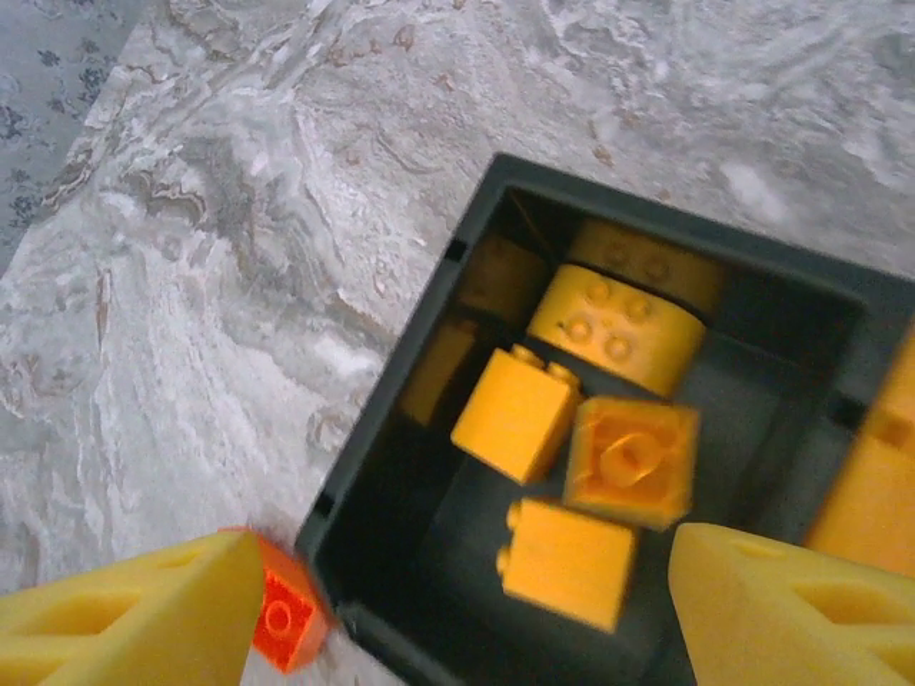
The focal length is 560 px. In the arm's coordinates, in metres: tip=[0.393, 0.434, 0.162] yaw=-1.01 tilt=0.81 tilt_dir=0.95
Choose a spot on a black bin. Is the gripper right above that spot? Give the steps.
Black bin: pixel (429, 529)
Going straight down, the gripper lands at: (582, 530)
Gap right in the image ≈ -0.072 m
Gap up in the image ≈ 0.000 m
Image right, in the arm's axes = (cos(yaw), sin(yaw)) = (cos(-1.01), sin(-1.01)) = (0.532, -0.847)
Image up, in the arm's axes = (-sin(yaw), cos(yaw)) = (0.847, 0.532)
Move = gap right × image right + gap up × image up = -0.072 × (0.532, -0.847) + 0.000 × (0.847, 0.532) = (-0.038, 0.061) m
Target = tip + move = (0.393, 0.434) + (-0.038, 0.061) = (0.355, 0.495) m
Length of the move = √((-0.038)² + 0.061²) = 0.072 m
Lined up (within 0.02 m)? 0.072 ≥ 0.02, so no
